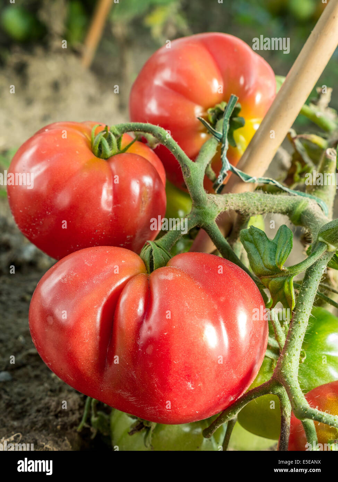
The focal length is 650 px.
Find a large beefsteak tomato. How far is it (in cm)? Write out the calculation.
Position in the image: (151, 331)
Edges: (29, 310), (265, 350)
Apparent span = √((265 - 29)² + (350 - 310)²) = 239 px
Real span ≈ 10.1 cm
Distance = focal length · real span / apparent span = 650 · 10.1 / 239 = 27.5 cm
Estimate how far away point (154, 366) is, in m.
0.265
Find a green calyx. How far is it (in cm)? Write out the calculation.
Position in the image: (107, 143)
Edges: (91, 140), (130, 145)
Apparent span = √((130 - 91)² + (145 - 140)²) = 39 px
Real span ≈ 2.0 cm
Distance = focal length · real span / apparent span = 650 · 2.0 / 39 = 33.3 cm
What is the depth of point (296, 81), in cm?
34.7
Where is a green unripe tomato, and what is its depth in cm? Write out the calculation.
Position in the image: (164, 436)
Edges: (110, 432), (222, 439)
Apparent span = √((222 - 110)² + (439 - 432)²) = 112 px
Real span ≈ 5.9 cm
Distance = focal length · real span / apparent span = 650 · 5.9 / 112 = 34.2 cm
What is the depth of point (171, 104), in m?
0.377
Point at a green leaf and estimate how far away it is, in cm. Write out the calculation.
Position in the image: (271, 261)
Edges: (256, 227), (291, 308)
Apparent span = √((291 - 256)² + (308 - 227)²) = 88 px
Real span ≈ 4.0 cm
Distance = focal length · real span / apparent span = 650 · 4.0 / 88 = 29.5 cm
